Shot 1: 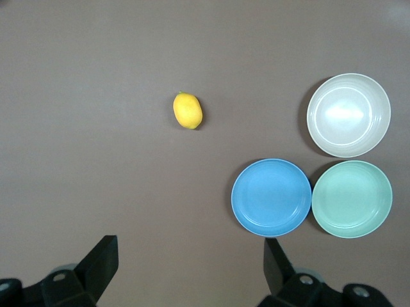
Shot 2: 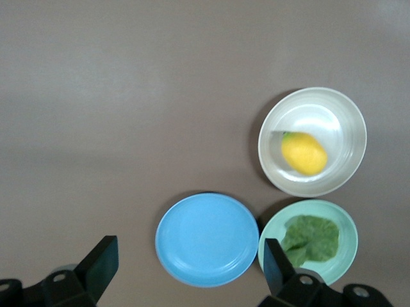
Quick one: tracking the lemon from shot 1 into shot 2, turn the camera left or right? Right.
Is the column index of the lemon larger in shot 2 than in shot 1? Yes.
